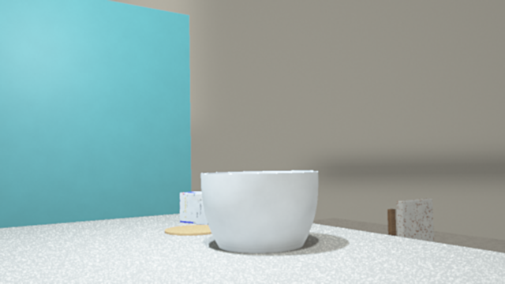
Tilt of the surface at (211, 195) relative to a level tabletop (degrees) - 86 degrees
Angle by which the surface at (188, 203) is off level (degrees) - 90 degrees
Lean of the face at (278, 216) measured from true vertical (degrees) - 12 degrees
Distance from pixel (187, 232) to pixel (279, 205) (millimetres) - 235 mm
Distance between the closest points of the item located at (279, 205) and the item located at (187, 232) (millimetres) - 62 mm
